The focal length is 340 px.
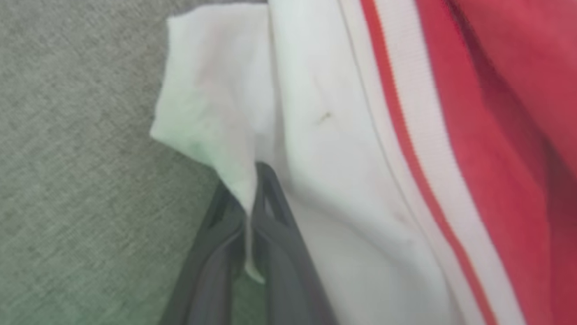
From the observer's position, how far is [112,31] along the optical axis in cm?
8.0

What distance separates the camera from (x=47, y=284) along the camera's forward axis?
0.255 feet

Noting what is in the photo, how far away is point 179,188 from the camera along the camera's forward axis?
8.3cm

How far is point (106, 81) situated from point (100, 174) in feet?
0.075

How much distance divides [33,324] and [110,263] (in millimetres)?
23

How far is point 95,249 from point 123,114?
33 millimetres

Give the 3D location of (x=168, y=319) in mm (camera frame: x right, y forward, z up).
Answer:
(-22, 61, -28)

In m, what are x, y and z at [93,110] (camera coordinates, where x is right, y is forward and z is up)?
(-0.047, 0.079, 0.013)

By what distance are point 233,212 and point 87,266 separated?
3.8 centimetres

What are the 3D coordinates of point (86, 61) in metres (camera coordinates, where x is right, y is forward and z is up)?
(-0.049, 0.079, 0.025)

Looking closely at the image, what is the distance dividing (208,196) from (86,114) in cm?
3.6

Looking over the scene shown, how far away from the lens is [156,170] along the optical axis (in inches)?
3.23

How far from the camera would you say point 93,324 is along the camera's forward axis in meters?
0.080

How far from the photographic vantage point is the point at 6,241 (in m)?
0.076

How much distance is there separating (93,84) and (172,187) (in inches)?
1.25

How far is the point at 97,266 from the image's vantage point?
8.0cm

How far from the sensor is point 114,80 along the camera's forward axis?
8.0 centimetres

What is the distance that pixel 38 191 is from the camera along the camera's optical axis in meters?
0.077
